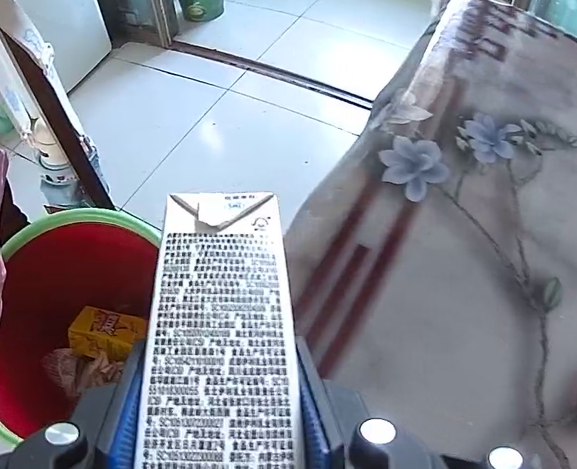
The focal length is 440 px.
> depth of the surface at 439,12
Around 49.6 centimeters
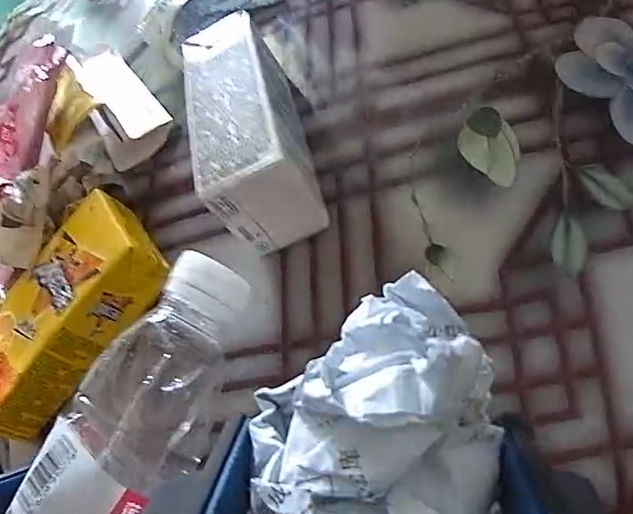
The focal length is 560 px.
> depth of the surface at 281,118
Around 23.2 centimeters
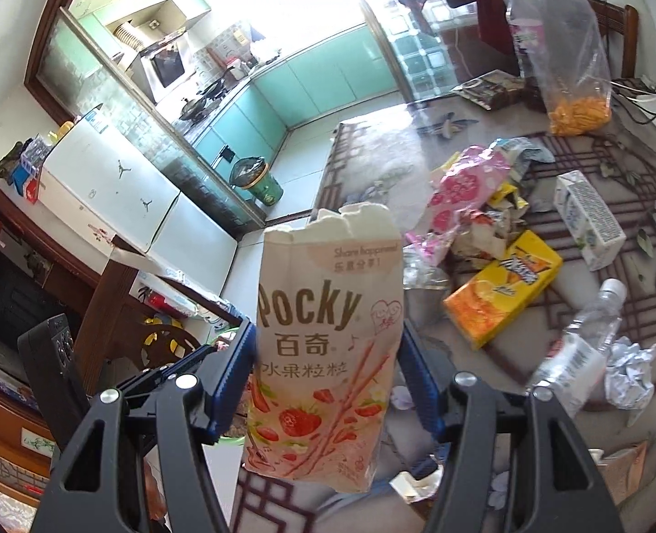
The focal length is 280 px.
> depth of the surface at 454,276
Around 31.1 centimeters
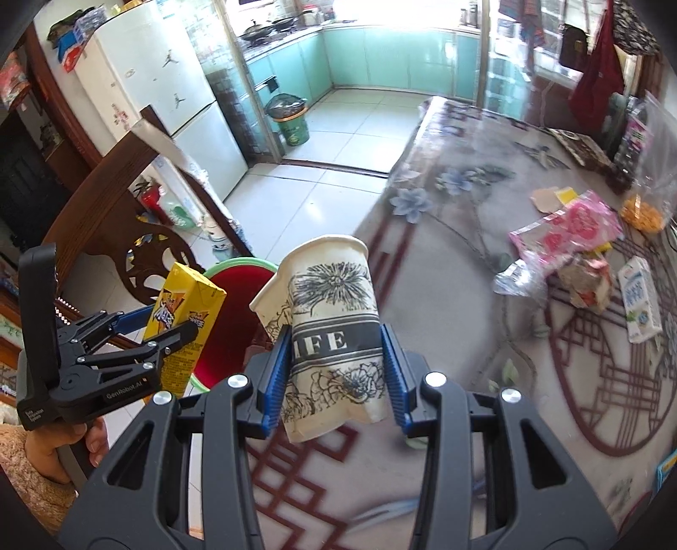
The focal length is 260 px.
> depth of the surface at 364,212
Around 133.3 centimeters
